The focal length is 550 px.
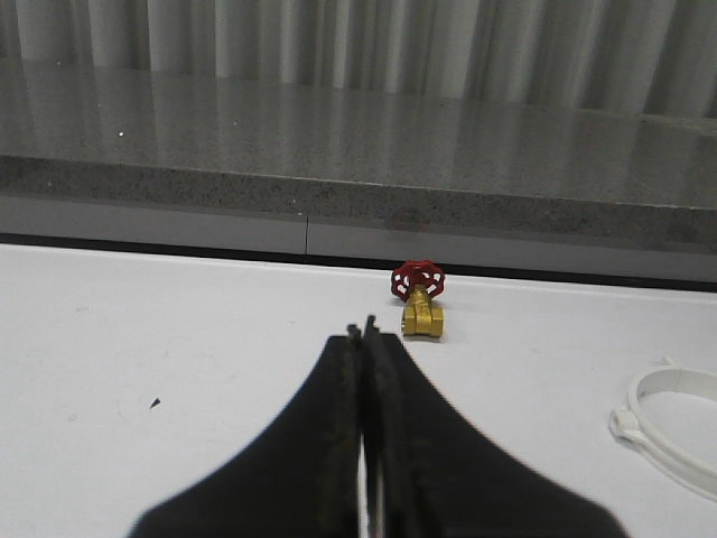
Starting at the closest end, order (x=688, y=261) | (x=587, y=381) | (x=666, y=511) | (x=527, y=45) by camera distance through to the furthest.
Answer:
1. (x=666, y=511)
2. (x=587, y=381)
3. (x=688, y=261)
4. (x=527, y=45)

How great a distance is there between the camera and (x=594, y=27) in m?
1.024

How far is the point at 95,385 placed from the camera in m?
0.398

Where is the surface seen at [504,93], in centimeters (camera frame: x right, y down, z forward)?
(28.6, -29.6, 108.8)

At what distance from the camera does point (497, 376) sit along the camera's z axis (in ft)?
1.451

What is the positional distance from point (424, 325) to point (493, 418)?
10.3cm

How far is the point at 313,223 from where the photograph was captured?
584 mm

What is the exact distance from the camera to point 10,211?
58.5 cm

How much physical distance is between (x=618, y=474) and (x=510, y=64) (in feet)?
2.858

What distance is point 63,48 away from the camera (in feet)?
3.713

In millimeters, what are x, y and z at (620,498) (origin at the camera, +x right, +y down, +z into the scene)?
(160, 156, 339)

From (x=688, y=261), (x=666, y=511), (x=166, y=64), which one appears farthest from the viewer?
(x=166, y=64)

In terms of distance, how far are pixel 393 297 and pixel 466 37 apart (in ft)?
2.189

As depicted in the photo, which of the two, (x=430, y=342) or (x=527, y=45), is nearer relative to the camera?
(x=430, y=342)

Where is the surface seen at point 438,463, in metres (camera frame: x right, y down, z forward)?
(0.010, 0.028, 0.071)

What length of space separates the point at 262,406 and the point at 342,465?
0.335 m

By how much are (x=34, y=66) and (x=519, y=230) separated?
988 millimetres

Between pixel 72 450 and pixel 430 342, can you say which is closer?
pixel 72 450

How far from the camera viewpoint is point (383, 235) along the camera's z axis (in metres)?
0.590

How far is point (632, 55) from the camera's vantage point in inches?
41.69

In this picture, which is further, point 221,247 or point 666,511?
point 221,247

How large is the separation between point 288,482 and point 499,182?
566 millimetres

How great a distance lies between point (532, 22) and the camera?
1.021m
